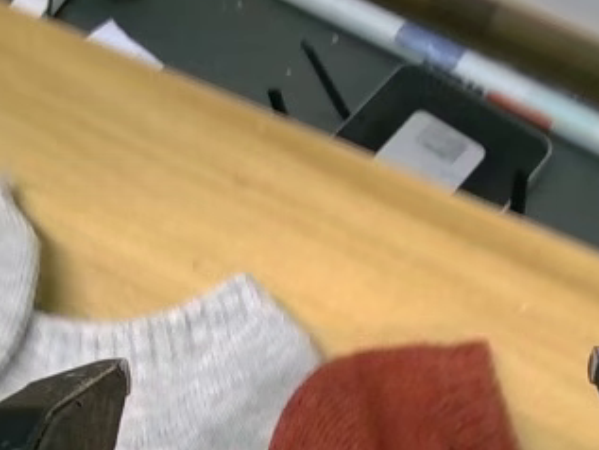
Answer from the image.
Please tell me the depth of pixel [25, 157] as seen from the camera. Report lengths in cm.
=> 23.3 cm.
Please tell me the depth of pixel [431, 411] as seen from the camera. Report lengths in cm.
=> 17.6 cm.
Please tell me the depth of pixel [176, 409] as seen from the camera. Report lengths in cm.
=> 18.3 cm.
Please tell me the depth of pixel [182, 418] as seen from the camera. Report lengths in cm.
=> 18.2 cm.
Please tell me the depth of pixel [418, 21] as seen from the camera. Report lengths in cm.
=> 106.3 cm.
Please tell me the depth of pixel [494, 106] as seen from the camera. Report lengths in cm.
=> 96.4 cm.
